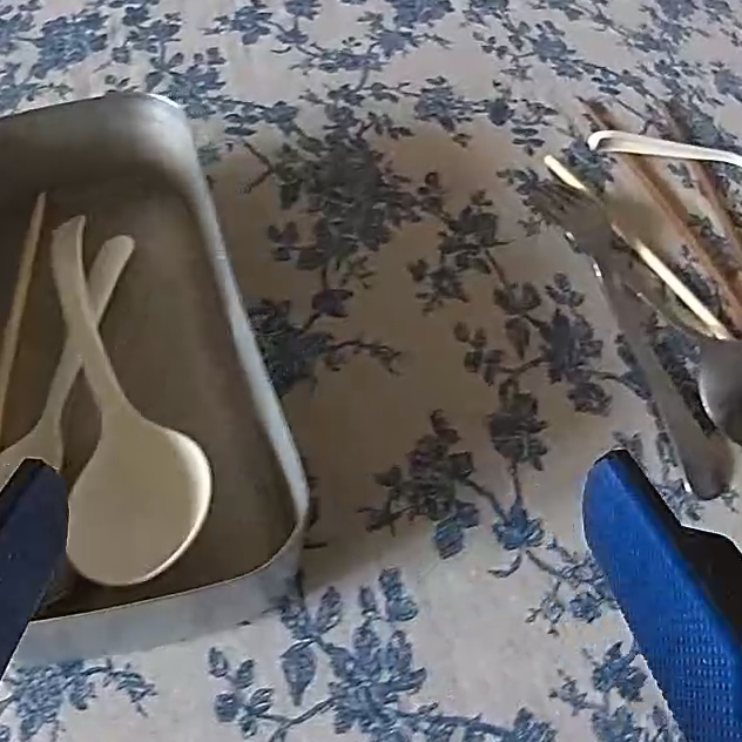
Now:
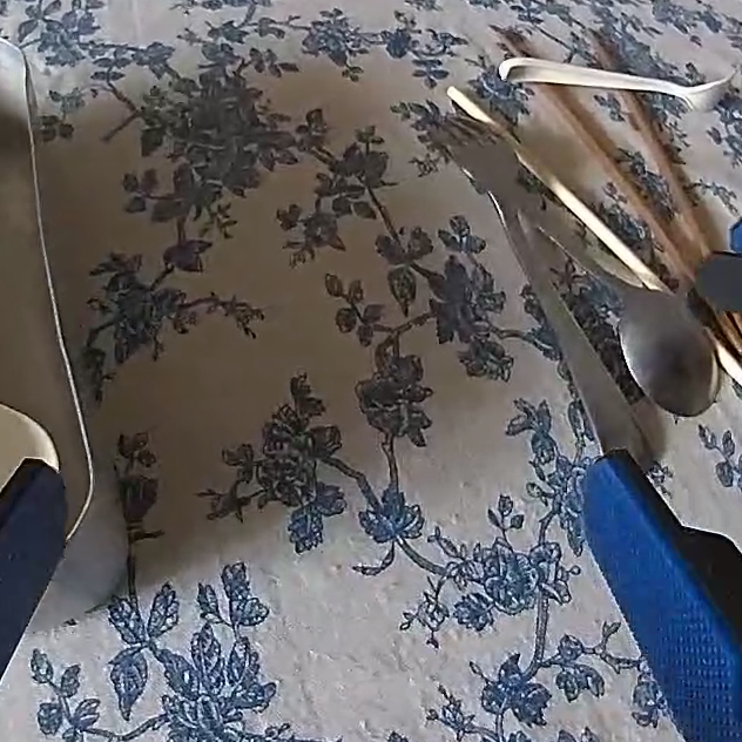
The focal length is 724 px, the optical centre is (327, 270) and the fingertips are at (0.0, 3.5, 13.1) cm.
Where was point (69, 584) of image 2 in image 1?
[253, 590]
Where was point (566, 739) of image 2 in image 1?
[658, 713]
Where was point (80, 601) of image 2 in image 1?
[257, 604]
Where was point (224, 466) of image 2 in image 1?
[378, 486]
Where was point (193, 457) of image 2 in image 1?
[350, 478]
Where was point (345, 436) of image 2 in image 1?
[477, 461]
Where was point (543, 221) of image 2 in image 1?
[630, 279]
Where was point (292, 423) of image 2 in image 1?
[434, 449]
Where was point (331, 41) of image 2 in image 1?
[439, 108]
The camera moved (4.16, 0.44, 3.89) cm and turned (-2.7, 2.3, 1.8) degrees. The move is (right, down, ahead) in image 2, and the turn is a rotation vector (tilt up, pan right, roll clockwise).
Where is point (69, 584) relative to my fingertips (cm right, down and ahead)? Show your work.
Same point in image 1: (253, 590)
Lens distortion: too large to triangulate
Depth by eye ≈ 16.1 cm
Right of the camera ≈ -6.5 cm
Down from the camera ≈ 7.9 cm
Offset = (right, down, depth) − fingertips = (-6.5, 7.9, 16.1) − (0.0, 3.5, 13.1) = (-6.5, 4.4, 3.0) cm
Between the fingers? no
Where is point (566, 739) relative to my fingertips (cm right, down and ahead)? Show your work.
Same point in image 1: (658, 713)
Lens distortion: too large to triangulate
Depth by eye ≈ 16.8 cm
Right of the camera ≈ 6.9 cm
Down from the camera ≈ 13.5 cm
Offset = (right, down, depth) − fingertips = (6.9, 13.5, 16.8) − (0.0, 3.5, 13.1) = (6.9, 10.0, 3.7) cm
Between the fingers? no
